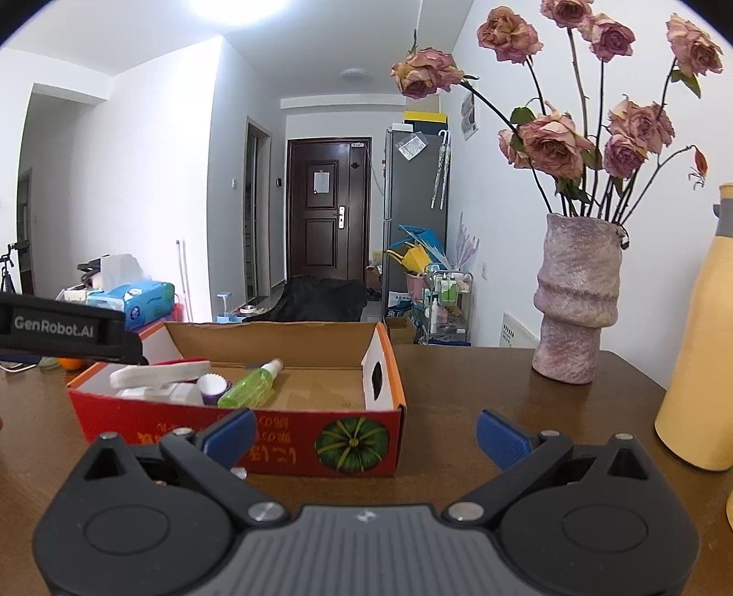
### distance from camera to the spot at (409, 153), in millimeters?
The spot at (409, 153) sits about 2650 mm away.

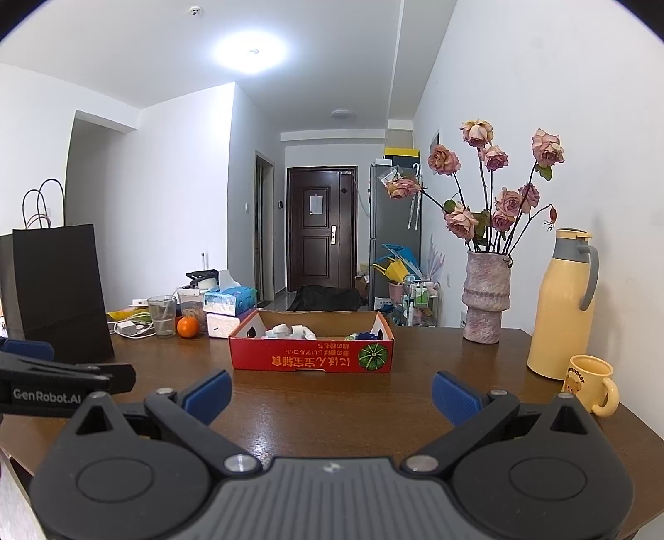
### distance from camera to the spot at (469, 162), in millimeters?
The spot at (469, 162) sits about 1517 mm away.

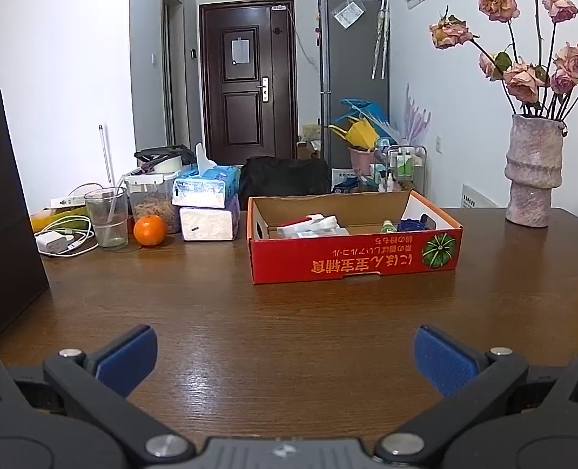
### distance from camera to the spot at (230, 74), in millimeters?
The spot at (230, 74) sits about 4647 mm away.

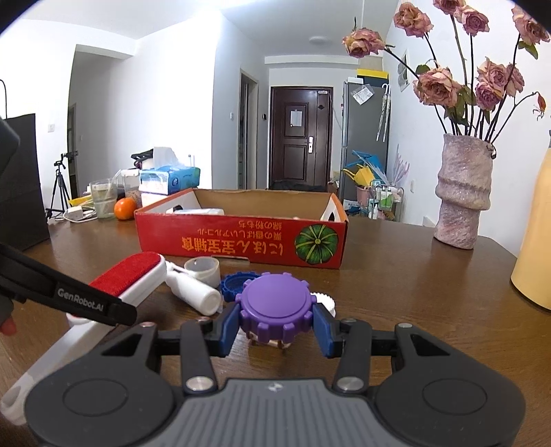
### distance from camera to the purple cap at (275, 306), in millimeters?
The purple cap at (275, 306) sits about 140 mm away.

